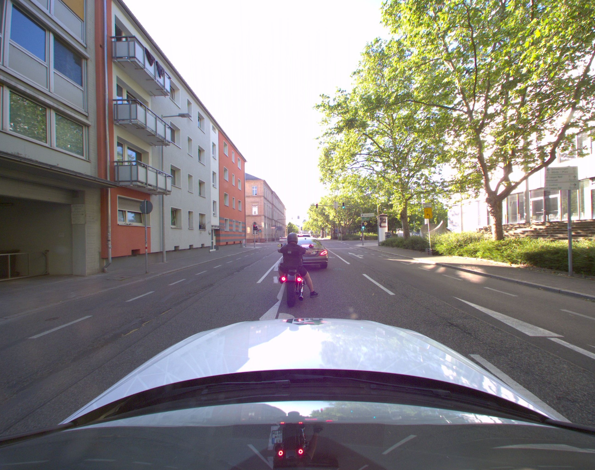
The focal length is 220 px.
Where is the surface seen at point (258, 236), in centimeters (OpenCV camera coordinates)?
(-953, 62, 4873)

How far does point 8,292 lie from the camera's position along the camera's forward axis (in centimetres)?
634

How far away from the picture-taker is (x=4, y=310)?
512 cm

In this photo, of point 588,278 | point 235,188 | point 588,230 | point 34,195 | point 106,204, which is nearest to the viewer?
point 588,278

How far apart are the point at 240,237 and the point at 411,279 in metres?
24.8

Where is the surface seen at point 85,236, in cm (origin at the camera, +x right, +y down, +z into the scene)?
(-867, 12, 892)

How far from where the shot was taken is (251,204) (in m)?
48.8

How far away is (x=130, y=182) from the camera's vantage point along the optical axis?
9996 mm

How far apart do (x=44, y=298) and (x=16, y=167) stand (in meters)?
3.77

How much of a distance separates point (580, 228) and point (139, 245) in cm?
2528

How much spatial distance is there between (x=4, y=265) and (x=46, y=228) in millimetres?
1782

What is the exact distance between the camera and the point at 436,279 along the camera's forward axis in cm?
748

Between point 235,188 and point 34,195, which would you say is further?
point 235,188

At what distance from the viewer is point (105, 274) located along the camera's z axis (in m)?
9.21

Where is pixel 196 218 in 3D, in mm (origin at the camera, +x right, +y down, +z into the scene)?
(-8267, -1140, 17426)

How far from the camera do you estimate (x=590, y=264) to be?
691cm

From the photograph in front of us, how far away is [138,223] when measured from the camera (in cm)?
1188

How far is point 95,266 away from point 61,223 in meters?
2.17

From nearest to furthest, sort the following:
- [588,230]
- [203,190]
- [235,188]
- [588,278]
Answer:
[588,278]
[588,230]
[203,190]
[235,188]

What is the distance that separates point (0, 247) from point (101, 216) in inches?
158

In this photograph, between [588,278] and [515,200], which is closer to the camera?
[588,278]

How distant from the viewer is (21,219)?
29.8ft

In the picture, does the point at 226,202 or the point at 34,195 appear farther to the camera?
the point at 226,202
